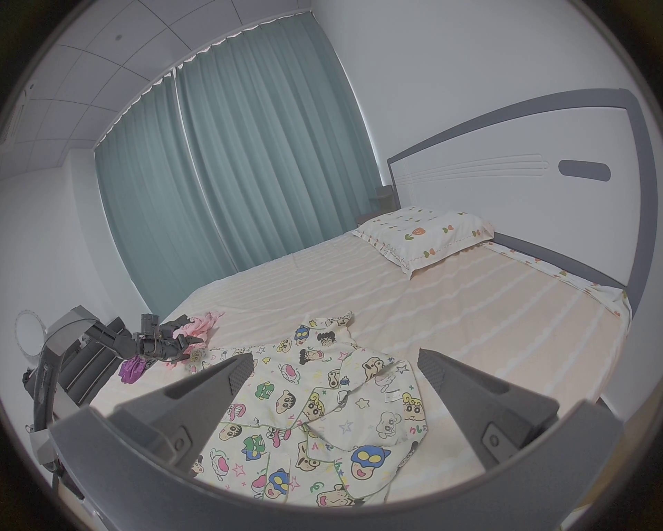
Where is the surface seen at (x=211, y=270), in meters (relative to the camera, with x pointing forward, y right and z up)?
(1.693, -1.282, -0.042)

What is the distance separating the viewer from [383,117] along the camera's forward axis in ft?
3.44

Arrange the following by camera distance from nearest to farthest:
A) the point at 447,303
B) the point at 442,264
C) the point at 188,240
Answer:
the point at 447,303 < the point at 442,264 < the point at 188,240

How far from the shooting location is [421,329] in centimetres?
35.1

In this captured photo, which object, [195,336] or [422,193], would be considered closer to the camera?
[195,336]

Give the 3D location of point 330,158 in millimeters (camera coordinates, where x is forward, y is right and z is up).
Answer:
(1490, -4, 989)

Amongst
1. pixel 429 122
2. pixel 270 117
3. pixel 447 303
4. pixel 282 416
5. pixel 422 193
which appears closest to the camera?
pixel 282 416

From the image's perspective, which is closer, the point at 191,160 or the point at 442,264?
the point at 442,264

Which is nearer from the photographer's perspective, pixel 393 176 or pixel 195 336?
pixel 195 336

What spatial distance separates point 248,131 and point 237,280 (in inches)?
52.43

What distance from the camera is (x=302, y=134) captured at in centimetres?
136.9

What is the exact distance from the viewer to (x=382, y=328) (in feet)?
1.29

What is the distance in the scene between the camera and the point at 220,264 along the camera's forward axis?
168.6cm

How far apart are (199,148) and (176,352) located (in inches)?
72.88

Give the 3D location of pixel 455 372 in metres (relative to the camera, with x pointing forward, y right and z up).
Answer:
(0.060, 0.054, -0.046)

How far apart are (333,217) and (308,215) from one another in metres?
0.23

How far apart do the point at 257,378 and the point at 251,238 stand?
151.8cm

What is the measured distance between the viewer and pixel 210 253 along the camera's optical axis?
1636mm

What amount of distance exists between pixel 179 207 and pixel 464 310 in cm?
227.4

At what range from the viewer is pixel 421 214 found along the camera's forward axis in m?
0.83

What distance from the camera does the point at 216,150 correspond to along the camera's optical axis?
1.32 m

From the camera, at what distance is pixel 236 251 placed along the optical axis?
1.68 m

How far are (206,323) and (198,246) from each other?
1.37 meters
